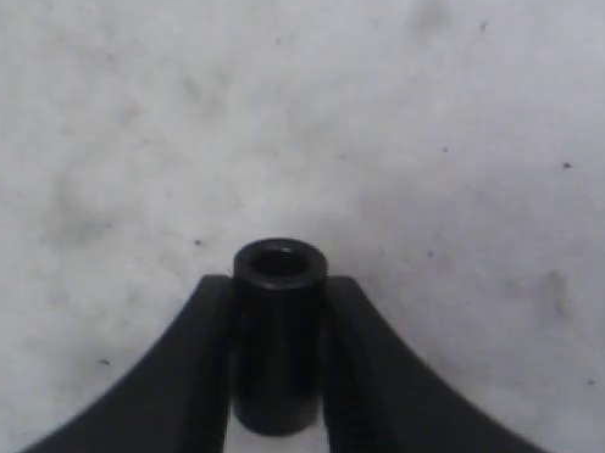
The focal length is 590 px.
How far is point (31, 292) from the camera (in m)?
0.183
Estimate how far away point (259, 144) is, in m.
0.175
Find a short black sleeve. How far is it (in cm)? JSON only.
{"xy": [279, 322], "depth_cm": 10.5}
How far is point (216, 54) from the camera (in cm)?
17.2
